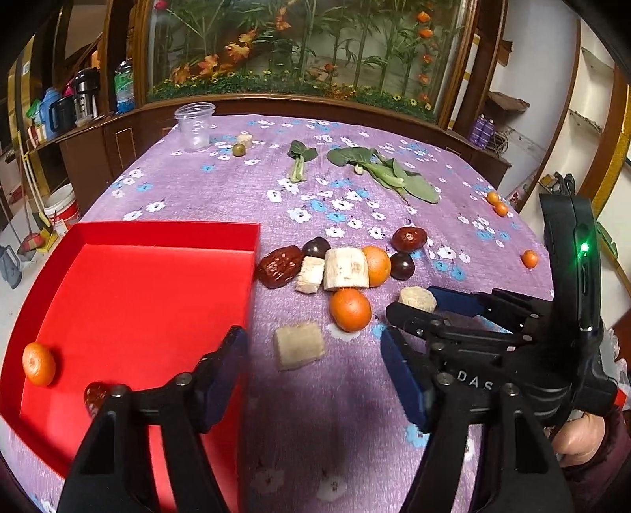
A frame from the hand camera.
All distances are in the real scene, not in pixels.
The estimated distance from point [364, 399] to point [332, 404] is 2 cm.
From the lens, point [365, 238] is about 27 cm away.
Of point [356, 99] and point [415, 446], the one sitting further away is point [356, 99].
